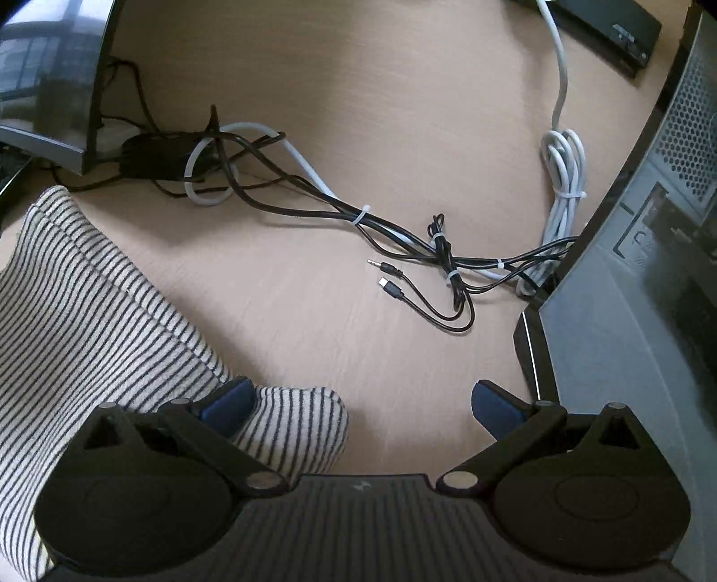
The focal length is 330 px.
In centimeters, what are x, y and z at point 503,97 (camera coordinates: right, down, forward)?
(12.9, -19.7, 25.1)

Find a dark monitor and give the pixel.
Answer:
(45, 90)

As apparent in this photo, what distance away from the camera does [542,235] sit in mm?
325

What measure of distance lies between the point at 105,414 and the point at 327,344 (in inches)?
6.91

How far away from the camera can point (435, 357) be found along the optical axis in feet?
0.858

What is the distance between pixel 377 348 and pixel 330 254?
10.7 cm

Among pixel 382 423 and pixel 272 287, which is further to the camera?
pixel 272 287

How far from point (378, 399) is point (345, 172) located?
238 mm

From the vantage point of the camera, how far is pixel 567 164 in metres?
0.248

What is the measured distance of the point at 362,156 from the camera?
32.1cm

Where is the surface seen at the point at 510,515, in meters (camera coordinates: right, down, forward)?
(0.025, 0.037, 0.046)

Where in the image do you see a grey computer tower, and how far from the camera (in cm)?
(628, 313), 17.4 cm

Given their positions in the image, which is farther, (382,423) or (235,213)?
(235,213)

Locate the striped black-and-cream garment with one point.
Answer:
(90, 313)

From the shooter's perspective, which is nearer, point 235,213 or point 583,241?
point 583,241

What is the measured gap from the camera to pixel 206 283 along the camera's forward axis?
23.4 cm

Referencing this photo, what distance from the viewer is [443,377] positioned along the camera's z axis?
9.85 inches

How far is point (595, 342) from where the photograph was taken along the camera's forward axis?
0.200 metres

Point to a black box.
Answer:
(614, 22)

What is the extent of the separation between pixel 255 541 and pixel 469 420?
0.215m

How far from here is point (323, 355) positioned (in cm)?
22.7

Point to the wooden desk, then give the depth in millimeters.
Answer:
[336,112], 295 millimeters
